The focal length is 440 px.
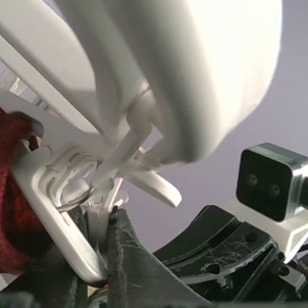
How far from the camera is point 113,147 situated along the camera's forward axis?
0.348 ft

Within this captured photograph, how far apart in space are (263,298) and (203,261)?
0.129ft

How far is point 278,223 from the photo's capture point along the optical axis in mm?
280

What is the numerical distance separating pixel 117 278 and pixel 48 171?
0.117ft

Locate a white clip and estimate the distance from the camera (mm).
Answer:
(63,215), 108 mm

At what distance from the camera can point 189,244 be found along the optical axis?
263 mm

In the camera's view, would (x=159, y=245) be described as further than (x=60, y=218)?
Yes

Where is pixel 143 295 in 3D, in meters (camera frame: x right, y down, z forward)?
(-0.002, 0.025, 0.077)

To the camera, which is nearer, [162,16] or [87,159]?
[162,16]

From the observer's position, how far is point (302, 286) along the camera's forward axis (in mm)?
269

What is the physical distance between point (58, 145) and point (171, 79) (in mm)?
40

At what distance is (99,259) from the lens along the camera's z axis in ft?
0.328

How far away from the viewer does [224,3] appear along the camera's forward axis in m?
0.085

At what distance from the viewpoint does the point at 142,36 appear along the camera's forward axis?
0.077 meters

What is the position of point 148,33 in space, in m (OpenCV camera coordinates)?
(-0.001, -0.021, 0.077)

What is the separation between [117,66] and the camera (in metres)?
0.087

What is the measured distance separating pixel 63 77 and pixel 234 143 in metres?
0.742

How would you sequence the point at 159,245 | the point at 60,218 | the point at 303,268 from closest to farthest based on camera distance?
the point at 60,218
the point at 303,268
the point at 159,245
